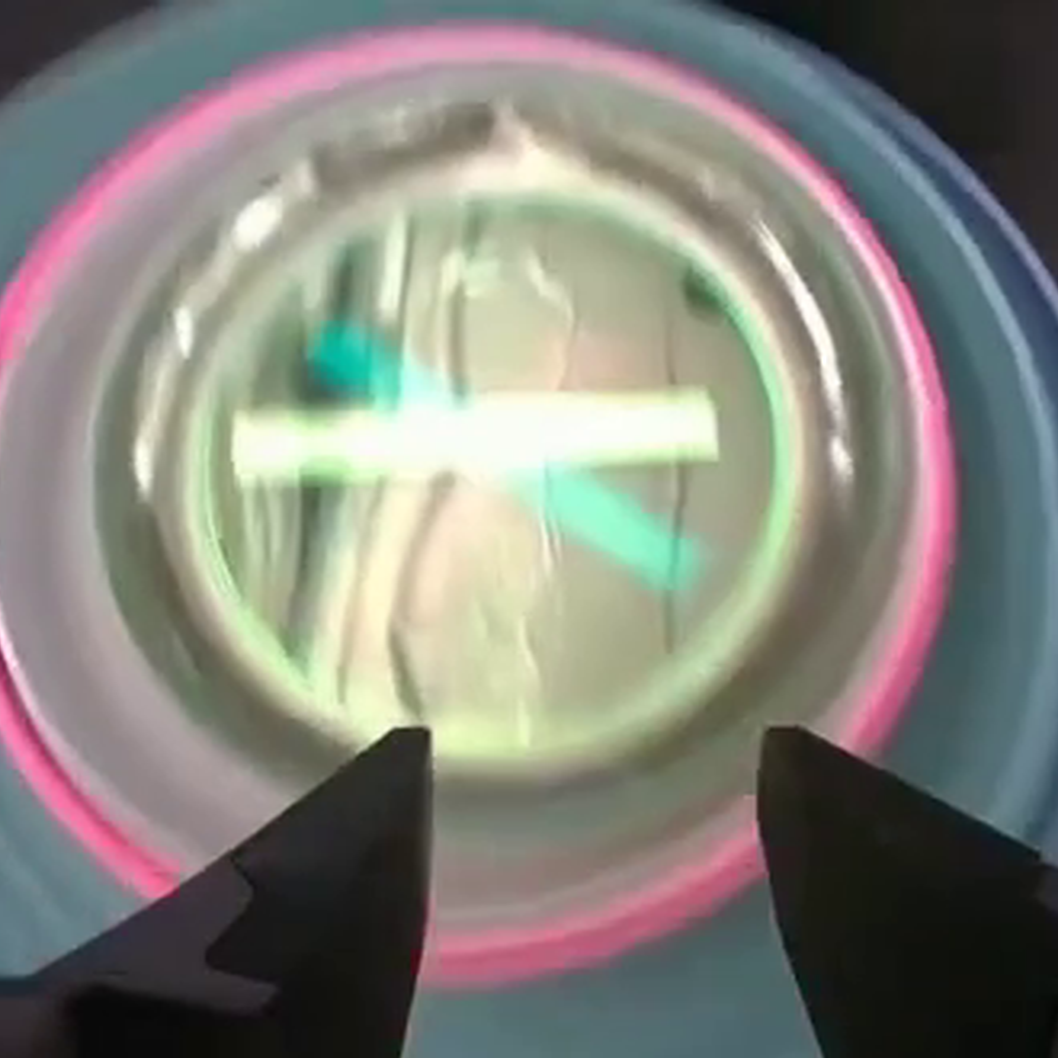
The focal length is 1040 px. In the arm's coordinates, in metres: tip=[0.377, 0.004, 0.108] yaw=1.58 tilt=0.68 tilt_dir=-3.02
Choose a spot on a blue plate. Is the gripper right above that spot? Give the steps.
Blue plate: pixel (639, 1056)
Going straight down, the gripper lands at: (597, 844)
Error right in the picture ≈ 0.007 m
Error up in the picture ≈ -0.038 m
Picture right, in the arm's axes = (cos(yaw), sin(yaw)) = (cos(1.58), sin(1.58)) = (-0.009, 1.000)
Picture up, in the arm's axes = (-sin(yaw), cos(yaw)) = (-1.000, -0.009)
Move = error right · picture right + error up · picture up = 0.007 · (-0.009, 1.000) + (-0.038) · (-1.000, -0.009) = (0.038, 0.007) m
Target = tip + move = (0.377, 0.004) + (0.038, 0.007) = (0.415, 0.011) m
Distance to move = √(0.038² + 0.007²) = 0.039 m
Lined up (within 0.02 m)? 0.039 ≥ 0.02, so no
